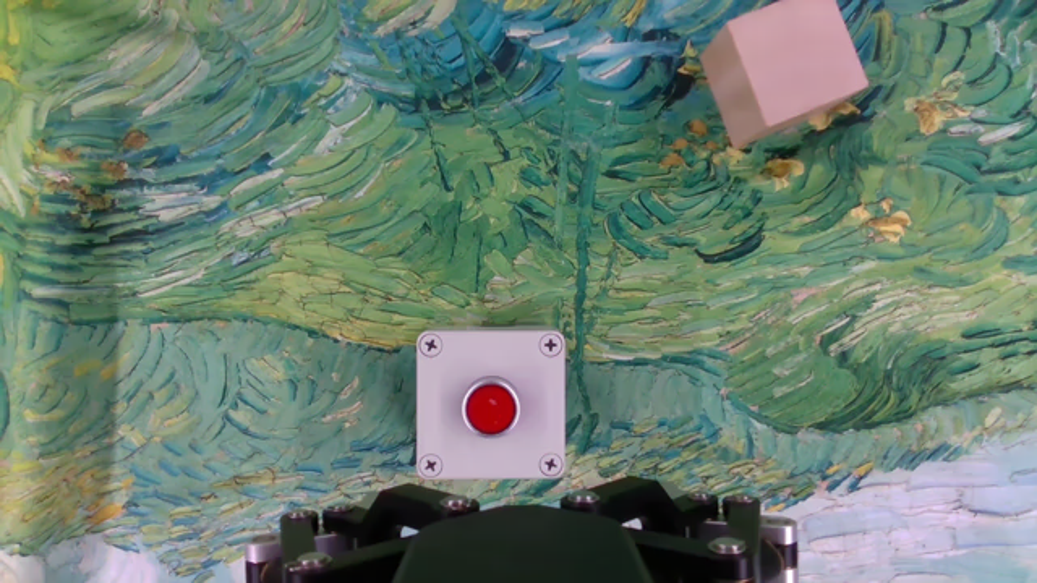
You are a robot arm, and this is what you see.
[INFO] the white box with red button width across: 7.4 centimeters
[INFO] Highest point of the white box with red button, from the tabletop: 9.1 centimeters
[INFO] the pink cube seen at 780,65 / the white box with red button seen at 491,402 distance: 23.0 centimeters
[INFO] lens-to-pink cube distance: 38.3 centimeters
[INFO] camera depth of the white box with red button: 35.3 centimeters
